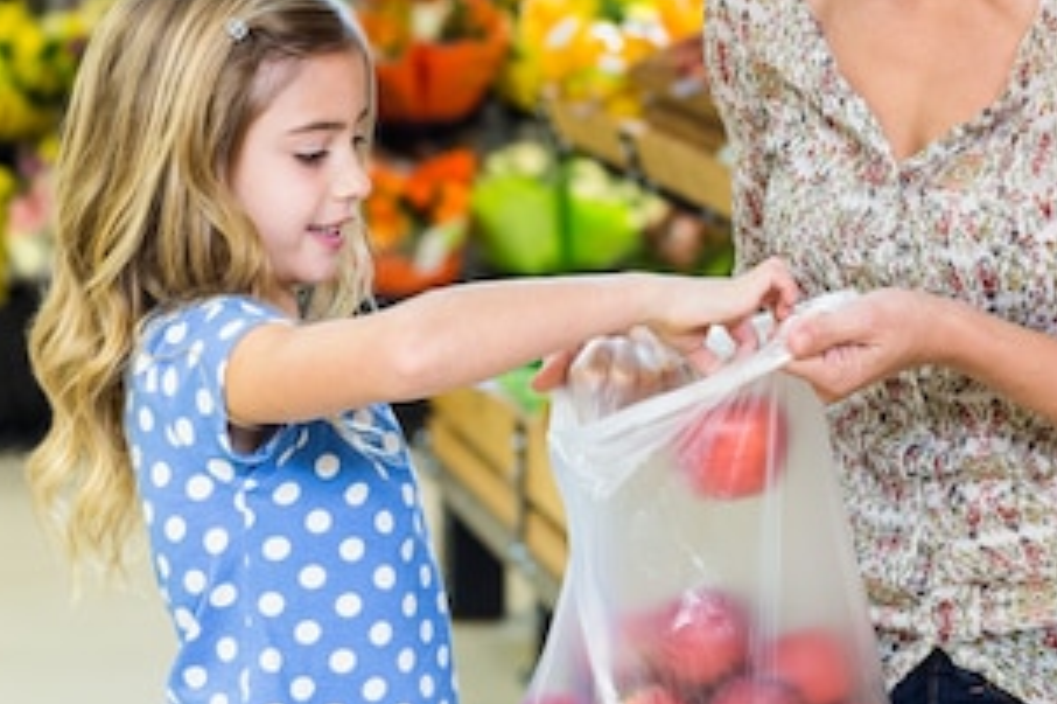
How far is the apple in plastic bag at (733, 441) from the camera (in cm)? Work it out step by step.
Edge pixels: (679, 446), (787, 446)
True span ≈ 7.2 cm
Span in pixels = 787 - 679 = 108 px
Focal length ≈ 3340 px
Distance from the camera = focal length * true span / span in pixels = 3340 * 7.2 / 108 = 222.7 cm
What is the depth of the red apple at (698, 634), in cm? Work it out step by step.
Edge pixels: (630, 637), (751, 637)
True span ≈ 8.1 cm
Span in pixels = 751 - 630 = 121 px
Distance from the camera = focal length * true span / span in pixels = 3340 * 8.1 / 121 = 223.6 cm
